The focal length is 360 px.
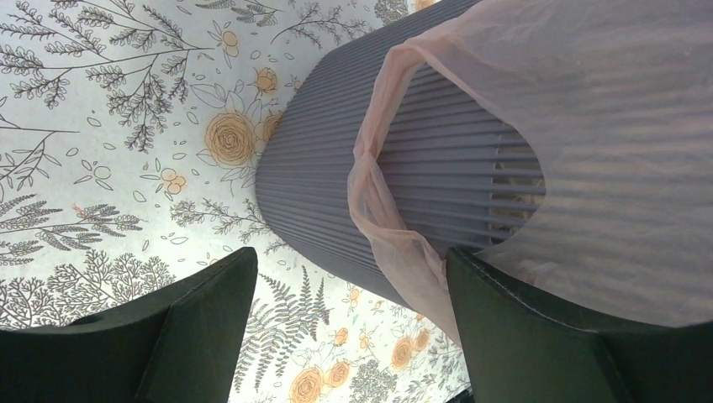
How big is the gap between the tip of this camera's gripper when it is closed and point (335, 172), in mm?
75

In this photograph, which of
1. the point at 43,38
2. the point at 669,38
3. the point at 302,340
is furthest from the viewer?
the point at 302,340

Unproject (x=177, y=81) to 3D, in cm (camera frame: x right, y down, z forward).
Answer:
(-11.9, -8.2, 23.6)

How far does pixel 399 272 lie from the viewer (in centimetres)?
15.8

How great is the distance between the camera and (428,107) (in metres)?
0.15

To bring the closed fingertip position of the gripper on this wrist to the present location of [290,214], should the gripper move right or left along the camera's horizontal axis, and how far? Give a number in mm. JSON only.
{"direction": "left", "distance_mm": 45}

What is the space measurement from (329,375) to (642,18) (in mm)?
356

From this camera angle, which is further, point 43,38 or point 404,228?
point 43,38

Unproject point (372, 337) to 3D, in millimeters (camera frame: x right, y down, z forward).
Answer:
(15, 145, 398)

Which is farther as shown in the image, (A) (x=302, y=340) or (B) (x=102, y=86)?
(A) (x=302, y=340)

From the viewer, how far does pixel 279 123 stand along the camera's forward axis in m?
0.29

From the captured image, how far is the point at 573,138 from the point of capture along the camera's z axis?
113mm

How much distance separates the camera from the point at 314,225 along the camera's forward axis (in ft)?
0.76

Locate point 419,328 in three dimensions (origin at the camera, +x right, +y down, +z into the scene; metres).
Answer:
(0.078, 0.158, 0.463)

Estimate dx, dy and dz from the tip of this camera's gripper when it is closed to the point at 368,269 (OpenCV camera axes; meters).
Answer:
(0.008, 0.016, 0.046)

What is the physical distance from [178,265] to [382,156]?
0.17m

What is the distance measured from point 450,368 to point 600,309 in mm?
474

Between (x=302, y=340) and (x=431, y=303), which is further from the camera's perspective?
(x=302, y=340)

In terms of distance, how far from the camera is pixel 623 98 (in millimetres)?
105

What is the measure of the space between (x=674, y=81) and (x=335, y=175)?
152 mm

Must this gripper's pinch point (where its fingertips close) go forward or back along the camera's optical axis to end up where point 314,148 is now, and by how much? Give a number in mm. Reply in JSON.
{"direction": "forward", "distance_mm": 86}

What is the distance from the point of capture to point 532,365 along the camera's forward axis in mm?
77

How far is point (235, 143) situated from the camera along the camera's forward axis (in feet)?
0.88

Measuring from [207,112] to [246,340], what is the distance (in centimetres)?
17.8

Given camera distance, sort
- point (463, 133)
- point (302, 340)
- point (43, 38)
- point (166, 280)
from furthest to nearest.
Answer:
point (302, 340)
point (166, 280)
point (43, 38)
point (463, 133)

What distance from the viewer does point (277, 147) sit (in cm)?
27.0
